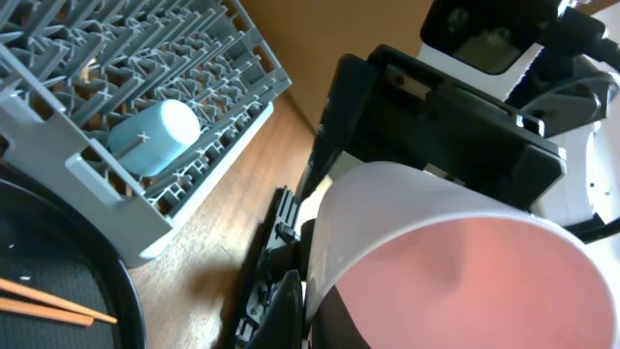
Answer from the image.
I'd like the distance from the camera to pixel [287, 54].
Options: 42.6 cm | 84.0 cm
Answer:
84.0 cm
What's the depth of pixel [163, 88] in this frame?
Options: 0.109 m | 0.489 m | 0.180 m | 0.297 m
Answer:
0.489 m
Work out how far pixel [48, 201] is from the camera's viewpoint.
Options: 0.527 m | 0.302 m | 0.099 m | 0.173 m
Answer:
0.302 m
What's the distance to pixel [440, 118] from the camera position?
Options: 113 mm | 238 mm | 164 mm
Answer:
164 mm
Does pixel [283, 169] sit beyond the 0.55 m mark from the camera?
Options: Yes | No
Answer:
Yes
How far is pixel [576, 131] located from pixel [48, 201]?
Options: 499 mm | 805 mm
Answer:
499 mm
